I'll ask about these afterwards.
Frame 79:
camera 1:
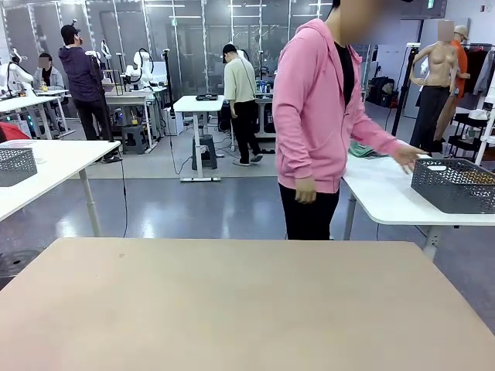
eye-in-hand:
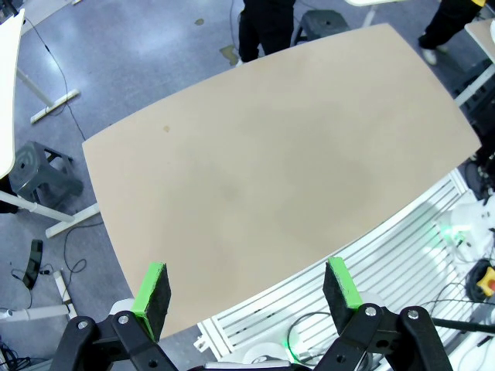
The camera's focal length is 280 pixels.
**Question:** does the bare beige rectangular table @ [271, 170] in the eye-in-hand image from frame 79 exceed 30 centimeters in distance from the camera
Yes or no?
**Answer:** yes

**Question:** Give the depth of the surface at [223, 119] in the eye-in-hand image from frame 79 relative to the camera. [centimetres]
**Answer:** 75.5

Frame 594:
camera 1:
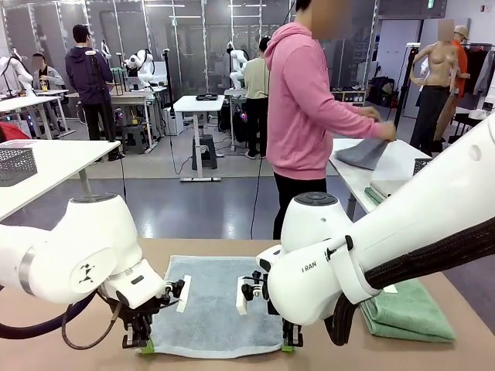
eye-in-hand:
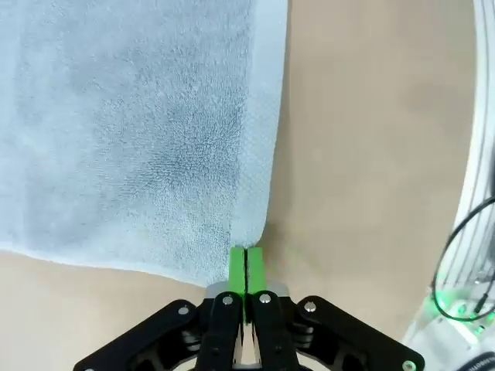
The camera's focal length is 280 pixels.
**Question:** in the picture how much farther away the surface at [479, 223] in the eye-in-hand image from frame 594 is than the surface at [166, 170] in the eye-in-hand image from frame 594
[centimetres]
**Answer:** 16.2

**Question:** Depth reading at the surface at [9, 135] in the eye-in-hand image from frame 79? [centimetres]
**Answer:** 75.7

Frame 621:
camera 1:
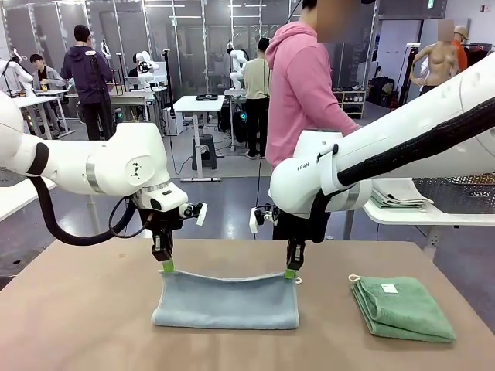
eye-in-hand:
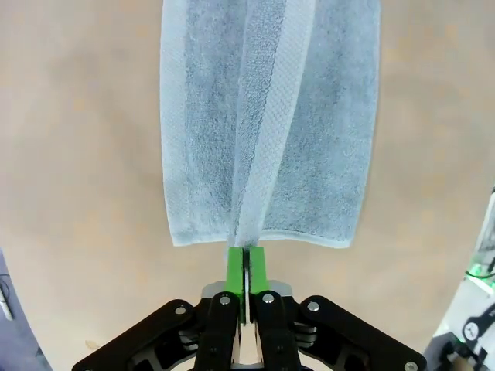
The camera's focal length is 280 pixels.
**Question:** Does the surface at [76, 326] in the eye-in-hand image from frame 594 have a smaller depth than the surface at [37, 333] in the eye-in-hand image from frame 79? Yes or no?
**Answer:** yes

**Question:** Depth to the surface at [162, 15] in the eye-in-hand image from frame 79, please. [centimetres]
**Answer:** 204.6

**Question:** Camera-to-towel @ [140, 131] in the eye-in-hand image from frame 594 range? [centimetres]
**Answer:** 15.3

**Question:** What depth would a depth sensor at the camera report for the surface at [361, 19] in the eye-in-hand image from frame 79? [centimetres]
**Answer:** 202.7

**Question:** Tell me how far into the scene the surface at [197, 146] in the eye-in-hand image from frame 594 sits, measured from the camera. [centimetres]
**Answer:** 15.5

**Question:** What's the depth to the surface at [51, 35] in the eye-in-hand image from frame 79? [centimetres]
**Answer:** 205.8

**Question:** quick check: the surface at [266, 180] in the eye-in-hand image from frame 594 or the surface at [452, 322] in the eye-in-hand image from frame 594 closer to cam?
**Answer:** surface at [266, 180] in the eye-in-hand image from frame 594

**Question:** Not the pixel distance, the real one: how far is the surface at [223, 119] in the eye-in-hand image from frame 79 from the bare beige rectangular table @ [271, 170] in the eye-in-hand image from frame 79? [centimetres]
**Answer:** 19.3

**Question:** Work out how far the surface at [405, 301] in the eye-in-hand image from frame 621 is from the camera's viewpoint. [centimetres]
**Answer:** 29.5

